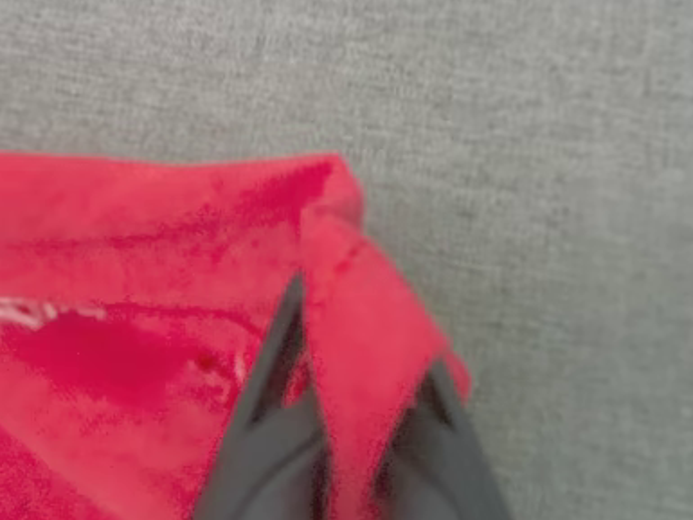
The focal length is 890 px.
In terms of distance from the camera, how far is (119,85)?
172 millimetres

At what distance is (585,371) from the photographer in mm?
160

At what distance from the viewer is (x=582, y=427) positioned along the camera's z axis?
0.522 feet

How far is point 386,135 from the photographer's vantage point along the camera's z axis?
0.551 feet

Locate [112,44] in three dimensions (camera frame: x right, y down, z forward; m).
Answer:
(-0.047, -0.044, 0.174)

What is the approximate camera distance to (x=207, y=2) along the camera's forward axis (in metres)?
0.17

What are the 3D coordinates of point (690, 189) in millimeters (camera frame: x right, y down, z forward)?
(64, -13, 165)

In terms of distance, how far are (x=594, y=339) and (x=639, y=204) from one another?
27 millimetres

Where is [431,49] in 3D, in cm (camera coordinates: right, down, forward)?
(1.6, -4.1, 17.1)

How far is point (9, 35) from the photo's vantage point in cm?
17.6

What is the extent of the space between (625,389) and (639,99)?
0.06m

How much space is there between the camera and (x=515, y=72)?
16.9cm

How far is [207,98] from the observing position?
6.73 inches

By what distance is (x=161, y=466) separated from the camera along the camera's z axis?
159 millimetres
